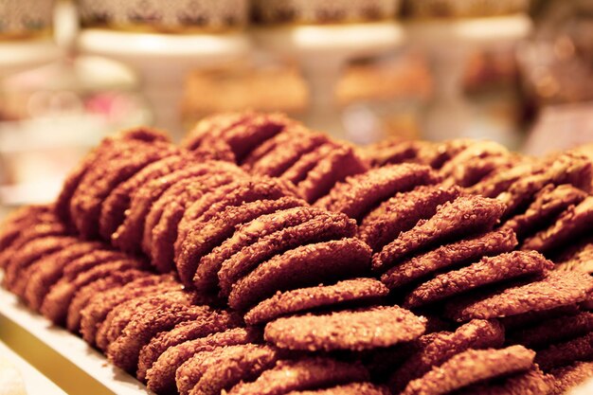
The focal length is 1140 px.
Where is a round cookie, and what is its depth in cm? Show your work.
Pixel: (346, 329)
Edge pixels: (264, 334), (423, 325)
Size in the image = √((423 − 264)² + (334 − 325)²) = 159 px
Actual size ≈ 7.0 cm
Distance from the camera = focal length × actual size ÷ size in the image = 1140 × 7.0 ÷ 159 = 50.2 cm
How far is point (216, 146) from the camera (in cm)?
68.5
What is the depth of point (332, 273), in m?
0.54
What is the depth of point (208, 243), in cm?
56.4
